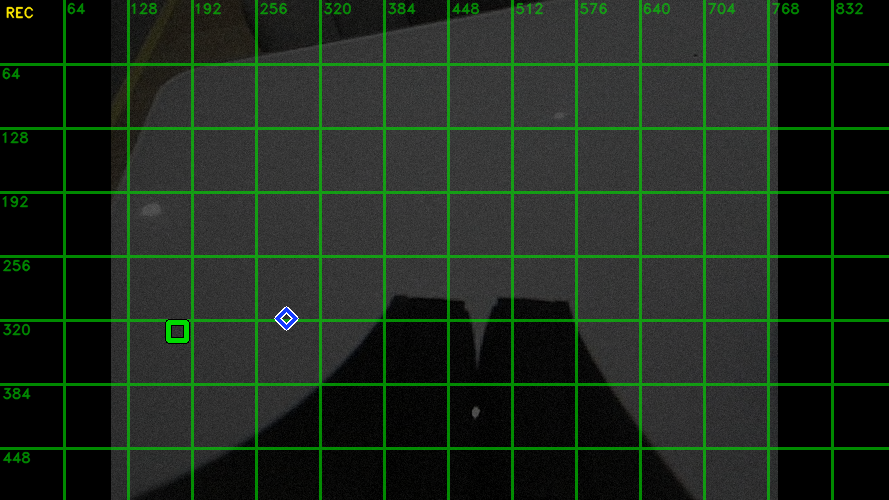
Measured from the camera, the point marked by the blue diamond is 557 mm away.
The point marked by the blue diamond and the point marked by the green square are 90 mm apart.
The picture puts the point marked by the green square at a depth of 570 mm.
